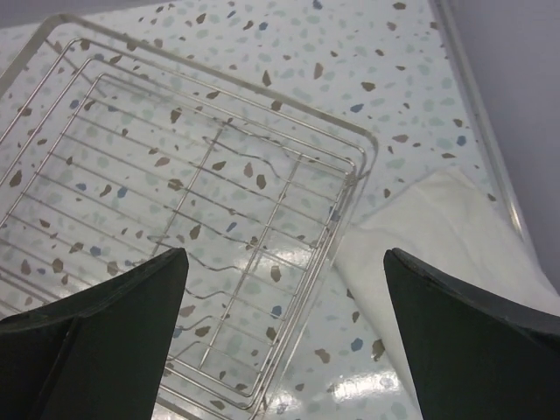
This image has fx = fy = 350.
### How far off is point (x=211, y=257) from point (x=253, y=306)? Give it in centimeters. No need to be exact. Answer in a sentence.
The estimated distance from point (x=211, y=257) to point (x=253, y=306) is 8 cm.

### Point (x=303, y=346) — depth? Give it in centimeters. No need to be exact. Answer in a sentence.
From the lens, point (x=303, y=346) is about 40 cm away.

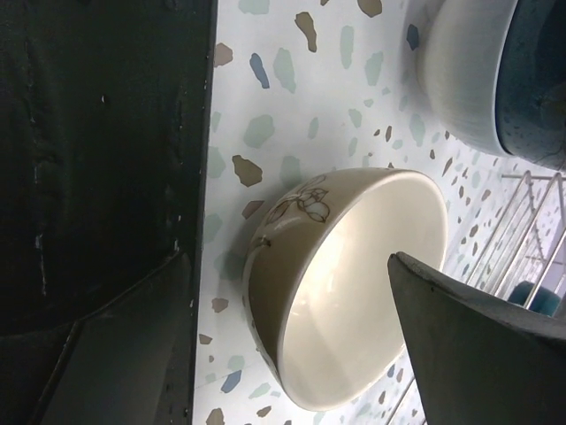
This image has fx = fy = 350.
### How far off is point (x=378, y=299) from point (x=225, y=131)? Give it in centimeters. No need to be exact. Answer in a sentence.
The estimated distance from point (x=378, y=299) to point (x=225, y=131) is 13 cm.

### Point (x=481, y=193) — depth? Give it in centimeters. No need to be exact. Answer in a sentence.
From the lens, point (x=481, y=193) is about 36 cm away.

